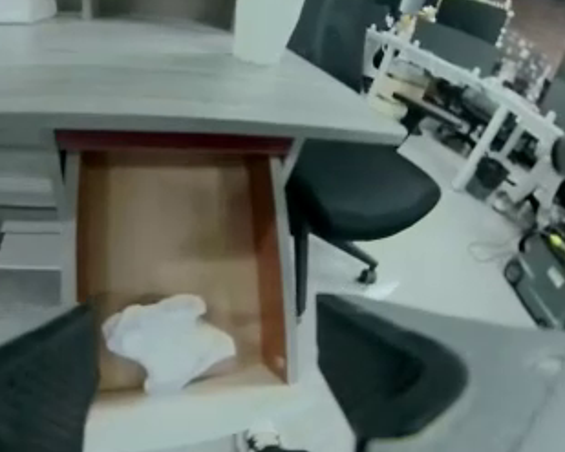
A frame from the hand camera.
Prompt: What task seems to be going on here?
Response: The gripper seems to be putting a crumpled white item into a drawer or taking it out.

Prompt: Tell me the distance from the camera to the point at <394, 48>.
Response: Looks like 86.0 inches.

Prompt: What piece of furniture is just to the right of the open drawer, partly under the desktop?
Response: A black office chair

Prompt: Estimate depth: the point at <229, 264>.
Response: Looks like 11.5 inches.

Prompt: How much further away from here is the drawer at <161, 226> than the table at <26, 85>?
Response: The gap is 5.8 inches.

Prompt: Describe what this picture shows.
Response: A gripper's dark fingers are in front of a desk with an open drawer holding a crumpled white item, with a black chair and other desks in an office behind.

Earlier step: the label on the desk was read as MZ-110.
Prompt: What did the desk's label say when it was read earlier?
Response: The desk's label said MZ-110.

